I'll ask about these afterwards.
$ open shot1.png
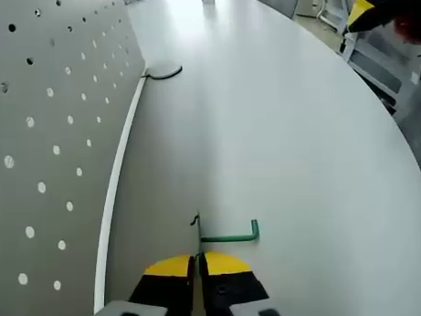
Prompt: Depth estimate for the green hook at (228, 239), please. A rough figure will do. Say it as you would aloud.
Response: One hundred twenty-six millimetres

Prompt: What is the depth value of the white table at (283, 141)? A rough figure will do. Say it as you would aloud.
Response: One hundred seventy-one millimetres

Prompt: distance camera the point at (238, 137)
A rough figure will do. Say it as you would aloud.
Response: One hundred seventy-eight millimetres

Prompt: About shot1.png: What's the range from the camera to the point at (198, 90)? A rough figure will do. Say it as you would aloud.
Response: Two hundred twenty-six millimetres

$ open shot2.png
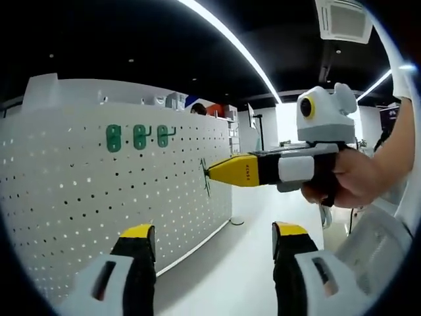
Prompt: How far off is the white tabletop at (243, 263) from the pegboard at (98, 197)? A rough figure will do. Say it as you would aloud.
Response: Three hundred forty-six millimetres

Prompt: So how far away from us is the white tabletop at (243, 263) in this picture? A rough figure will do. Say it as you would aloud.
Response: Two hundred seventy-four millimetres

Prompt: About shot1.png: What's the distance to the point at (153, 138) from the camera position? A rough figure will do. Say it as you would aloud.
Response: One hundred eighty-seven millimetres

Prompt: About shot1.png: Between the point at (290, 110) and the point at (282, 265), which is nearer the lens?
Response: The point at (282, 265)

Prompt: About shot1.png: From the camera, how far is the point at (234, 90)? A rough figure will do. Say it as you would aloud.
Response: Two hundred twenty millimetres

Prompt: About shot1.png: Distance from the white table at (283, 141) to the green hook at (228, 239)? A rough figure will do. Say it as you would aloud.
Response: One hundred millimetres

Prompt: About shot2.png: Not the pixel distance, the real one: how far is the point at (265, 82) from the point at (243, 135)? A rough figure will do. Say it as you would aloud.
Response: Two thousand five hundred sixty-two millimetres

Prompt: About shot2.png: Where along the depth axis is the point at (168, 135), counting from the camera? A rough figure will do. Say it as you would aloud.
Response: Two hundred seventy-six millimetres

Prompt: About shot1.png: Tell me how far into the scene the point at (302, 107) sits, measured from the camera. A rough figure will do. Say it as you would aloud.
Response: One hundred ninety-six millimetres

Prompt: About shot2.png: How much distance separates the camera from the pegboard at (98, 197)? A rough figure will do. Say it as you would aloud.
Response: One hundred fifty-eight millimetres

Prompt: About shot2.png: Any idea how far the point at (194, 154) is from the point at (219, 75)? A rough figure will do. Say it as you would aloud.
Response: Three thousand five hundred five millimetres

